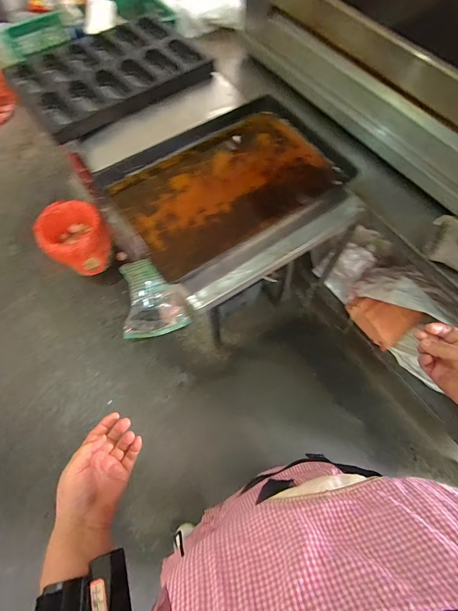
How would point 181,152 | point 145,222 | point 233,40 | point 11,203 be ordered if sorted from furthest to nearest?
1. point 11,203
2. point 233,40
3. point 181,152
4. point 145,222

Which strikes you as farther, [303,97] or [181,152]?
[303,97]

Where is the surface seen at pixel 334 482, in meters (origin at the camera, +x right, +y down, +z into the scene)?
(0.097, 0.163, 0.286)

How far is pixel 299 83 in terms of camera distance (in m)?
1.05

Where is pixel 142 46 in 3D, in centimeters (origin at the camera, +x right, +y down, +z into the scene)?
(-30.6, -91.7, 110.3)

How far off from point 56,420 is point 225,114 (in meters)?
1.33

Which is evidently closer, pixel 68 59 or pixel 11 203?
pixel 68 59

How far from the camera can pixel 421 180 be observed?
2.846 feet

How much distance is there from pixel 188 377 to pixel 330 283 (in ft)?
2.44

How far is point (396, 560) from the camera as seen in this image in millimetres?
211

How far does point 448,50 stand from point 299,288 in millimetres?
900

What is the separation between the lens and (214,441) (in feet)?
4.33

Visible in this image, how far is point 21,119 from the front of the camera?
6.560ft

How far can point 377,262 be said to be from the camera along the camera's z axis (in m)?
1.28

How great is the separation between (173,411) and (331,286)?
85.8 centimetres

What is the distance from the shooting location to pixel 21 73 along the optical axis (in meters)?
1.04

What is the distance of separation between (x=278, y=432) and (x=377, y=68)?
1.30 metres

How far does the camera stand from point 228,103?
40.89 inches

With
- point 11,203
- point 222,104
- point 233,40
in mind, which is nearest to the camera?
point 222,104

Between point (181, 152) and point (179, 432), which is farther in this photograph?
point (179, 432)

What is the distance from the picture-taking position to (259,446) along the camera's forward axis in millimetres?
1316

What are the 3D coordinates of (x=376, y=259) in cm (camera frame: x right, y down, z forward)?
(60.6, -18.7, 127.7)

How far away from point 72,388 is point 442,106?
157.3 cm
